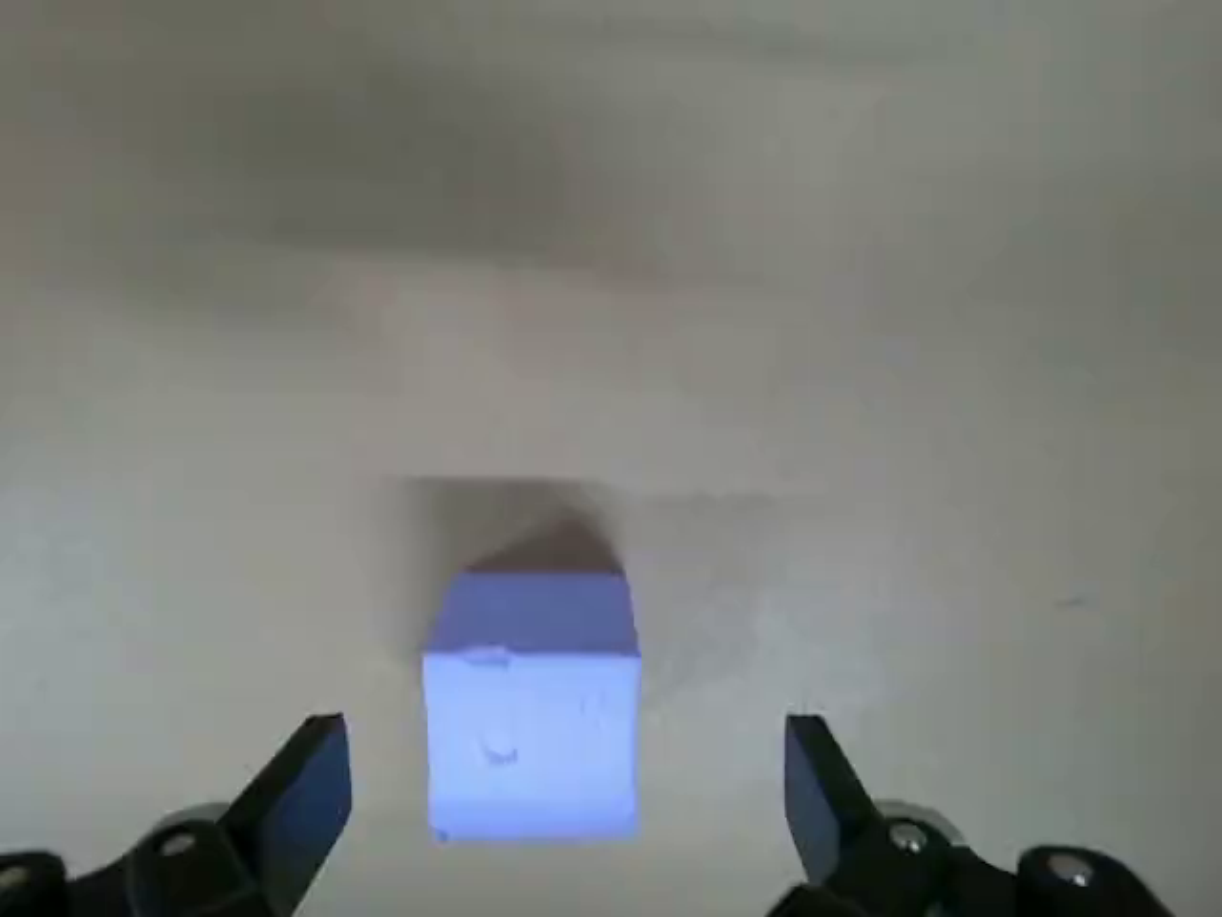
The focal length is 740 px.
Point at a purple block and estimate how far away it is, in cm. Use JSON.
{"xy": [531, 658], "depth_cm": 19.7}
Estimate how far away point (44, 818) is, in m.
0.27
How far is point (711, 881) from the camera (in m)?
0.29
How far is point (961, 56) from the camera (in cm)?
22.4
